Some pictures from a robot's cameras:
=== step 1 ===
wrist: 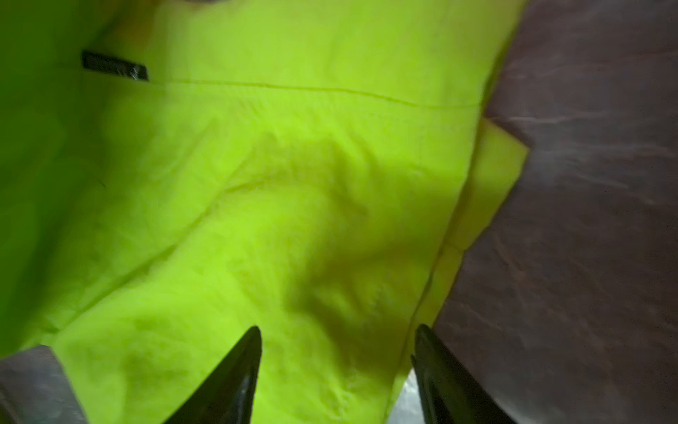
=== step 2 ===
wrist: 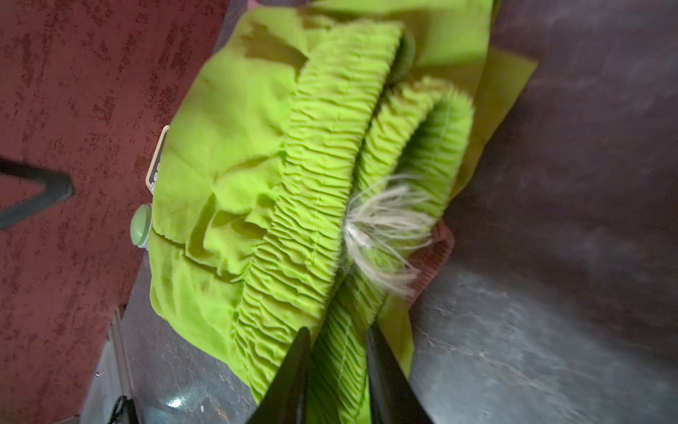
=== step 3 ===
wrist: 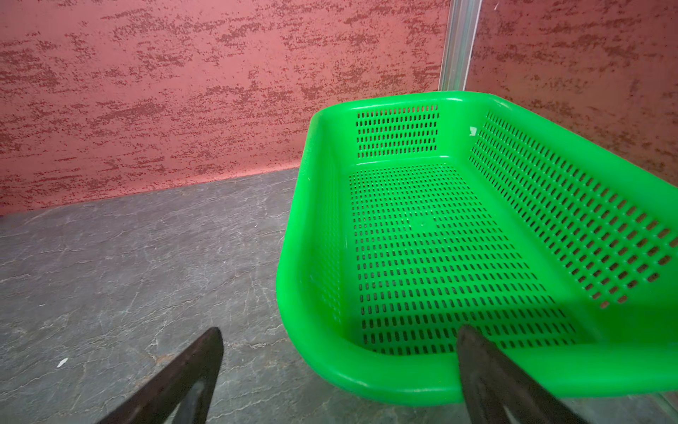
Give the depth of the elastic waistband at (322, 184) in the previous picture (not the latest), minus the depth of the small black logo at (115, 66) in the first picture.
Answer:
-1.8 in.
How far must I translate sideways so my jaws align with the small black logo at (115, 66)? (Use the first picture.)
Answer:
5.5 in left.
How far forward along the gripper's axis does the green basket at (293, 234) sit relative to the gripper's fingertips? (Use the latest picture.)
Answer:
About 2.9 in.
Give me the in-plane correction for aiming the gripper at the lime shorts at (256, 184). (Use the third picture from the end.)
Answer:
1.5 in left, 1.7 in up.
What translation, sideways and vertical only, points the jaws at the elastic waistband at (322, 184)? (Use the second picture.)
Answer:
0.2 in left, 1.9 in up.
